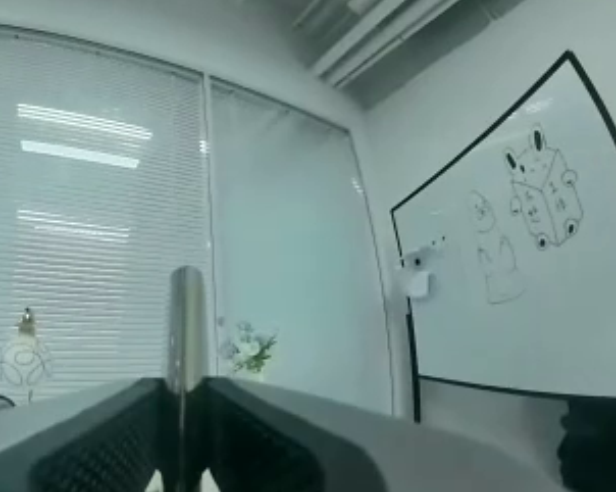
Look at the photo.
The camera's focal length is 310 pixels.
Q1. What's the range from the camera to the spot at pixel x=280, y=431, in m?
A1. I'd estimate 0.075 m.

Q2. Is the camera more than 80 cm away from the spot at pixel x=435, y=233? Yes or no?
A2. yes

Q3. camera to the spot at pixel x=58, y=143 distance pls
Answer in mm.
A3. The spot at pixel x=58, y=143 sits about 766 mm away.

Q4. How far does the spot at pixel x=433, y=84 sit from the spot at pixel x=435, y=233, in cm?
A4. My estimate is 102.1 cm.

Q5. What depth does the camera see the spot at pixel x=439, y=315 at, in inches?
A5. Its depth is about 57.0 in.

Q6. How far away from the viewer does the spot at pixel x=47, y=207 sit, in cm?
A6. That's 71.4 cm.

